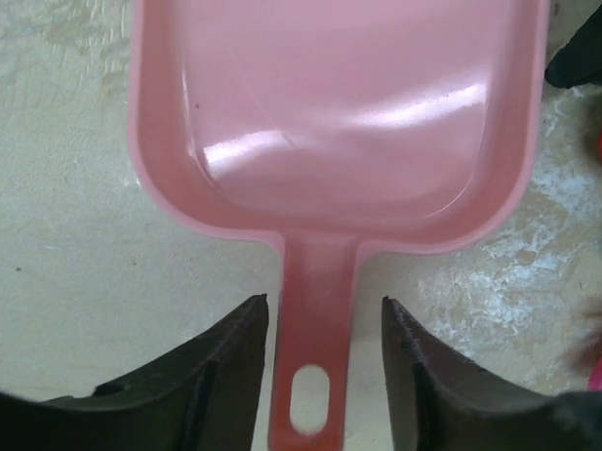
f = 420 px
forward distance from the gripper tips along the gripper's pointing direction to the pink dustpan = 6.4 cm
the pink dustpan left/right from fingers = right 0.4 cm
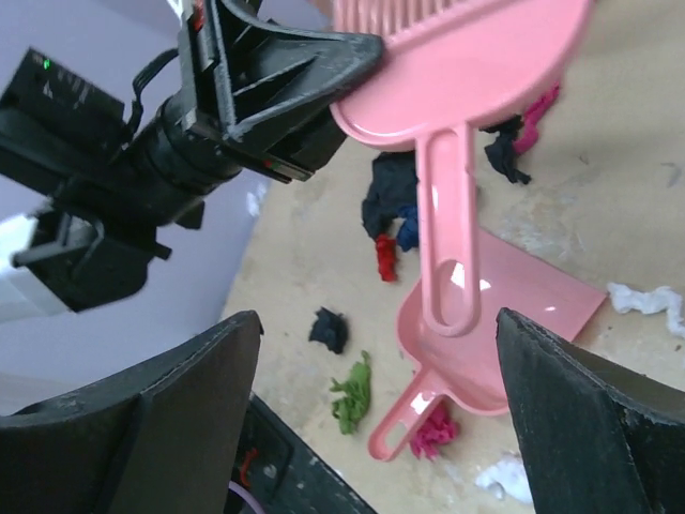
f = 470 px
forward distance from the gripper tips along the gripper's pointing direction to the green scrap = 13.4 cm
the green scrap left/right from fingers = left 2.4 cm
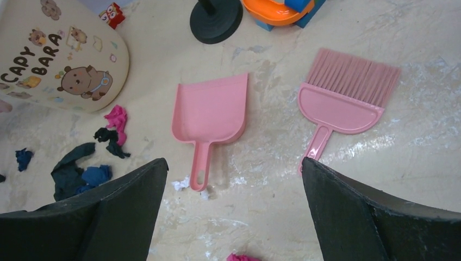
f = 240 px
forward distance from the gripper tips along the gripper's pointing direction to the pink plastic dustpan seen at (x=209, y=114) = 23.5 cm
the pink brush seen at (x=348, y=87) left/right from fingers = right 17.0 cm
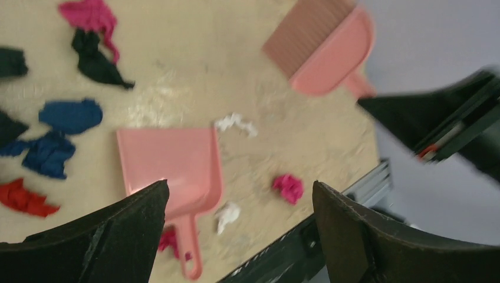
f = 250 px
forward distance from the gripper tips along the gripper's pointing direction to the red scrap seen at (x=23, y=200) = 4.5 cm
the pink plastic dustpan seen at (x=172, y=154) left/right from fingers = left 10.8 cm
